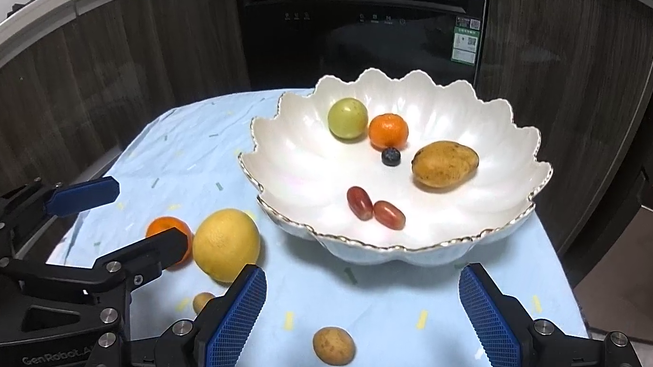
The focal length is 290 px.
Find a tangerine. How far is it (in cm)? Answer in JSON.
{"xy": [388, 131], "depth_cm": 31.7}
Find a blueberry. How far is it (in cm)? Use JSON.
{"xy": [390, 156], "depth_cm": 31.0}
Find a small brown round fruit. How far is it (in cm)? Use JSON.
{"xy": [332, 343], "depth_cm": 16.3}
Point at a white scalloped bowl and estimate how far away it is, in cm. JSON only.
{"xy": [303, 171], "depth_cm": 30.3}
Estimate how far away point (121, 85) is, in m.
0.45
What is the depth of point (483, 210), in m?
0.25
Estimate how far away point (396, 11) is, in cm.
46.4
